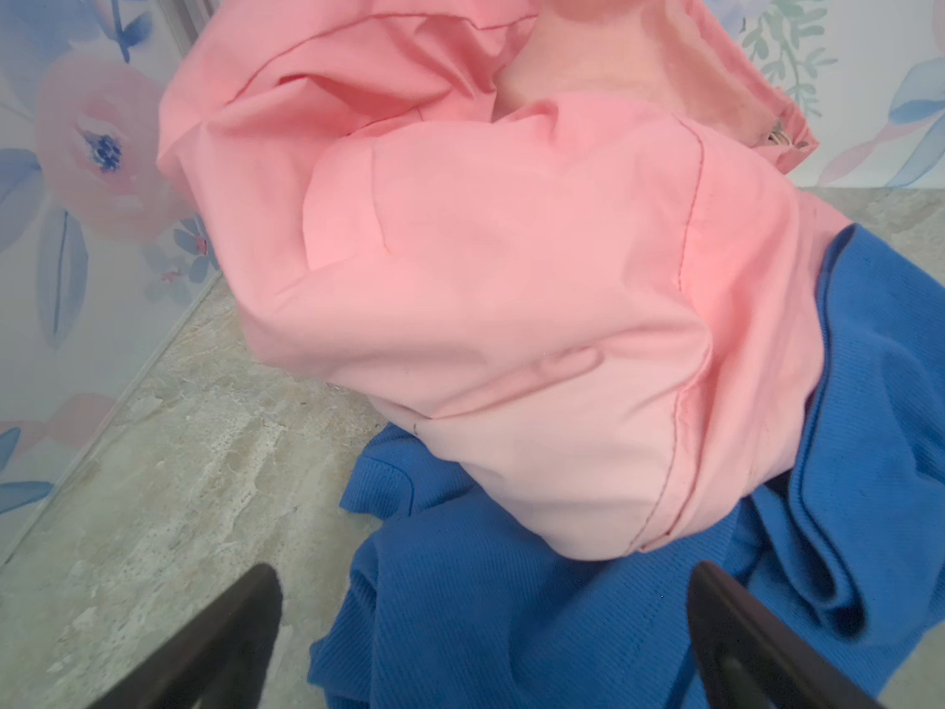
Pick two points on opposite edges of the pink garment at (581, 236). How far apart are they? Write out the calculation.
True size ≈ 28.9 cm
Opposite edges: (224, 4), (813, 388)
Size in the image = √((813 - 224)² + (388 - 4)²) = 703 px
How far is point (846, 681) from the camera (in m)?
0.062
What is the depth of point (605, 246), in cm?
14.4
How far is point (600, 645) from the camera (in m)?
0.146
